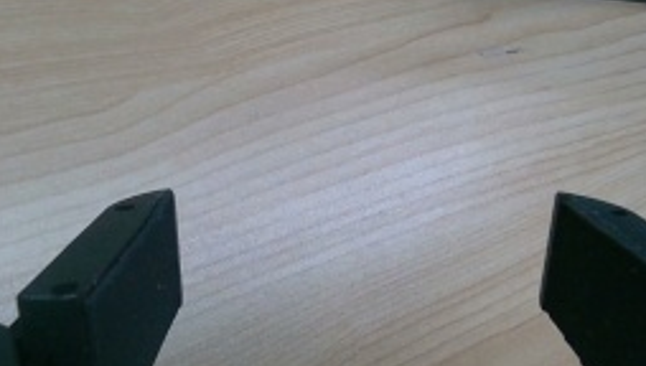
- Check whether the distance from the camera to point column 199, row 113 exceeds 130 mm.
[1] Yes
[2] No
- 1
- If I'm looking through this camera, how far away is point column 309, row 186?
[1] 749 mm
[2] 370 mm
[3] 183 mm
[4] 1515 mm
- 3
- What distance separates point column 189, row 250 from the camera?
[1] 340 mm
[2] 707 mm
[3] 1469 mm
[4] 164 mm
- 4
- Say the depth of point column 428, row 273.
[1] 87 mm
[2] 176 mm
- 2
